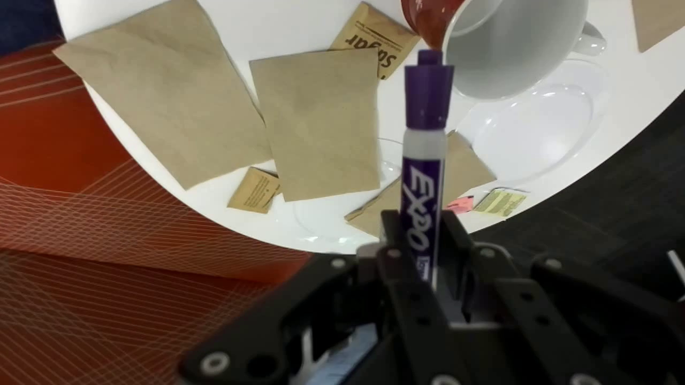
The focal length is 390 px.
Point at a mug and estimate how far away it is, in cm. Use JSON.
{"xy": [516, 51], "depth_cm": 30.0}
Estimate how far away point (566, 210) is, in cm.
207.2
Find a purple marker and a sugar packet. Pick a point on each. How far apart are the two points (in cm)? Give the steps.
Purple marker: at (426, 107), depth ≈ 13.5 cm
Sugar packet: at (374, 37), depth ≈ 32.2 cm
Gap in the image plane ≈ 9.9 cm
Depth gap = 32.2 - 13.5 = 18.7 cm
Straight-line distance = √(gap in the image plane² + depth gap²) = √(9.9² + 18.7²) = 21.2 cm
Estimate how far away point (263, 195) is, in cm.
44.0
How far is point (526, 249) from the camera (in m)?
2.32
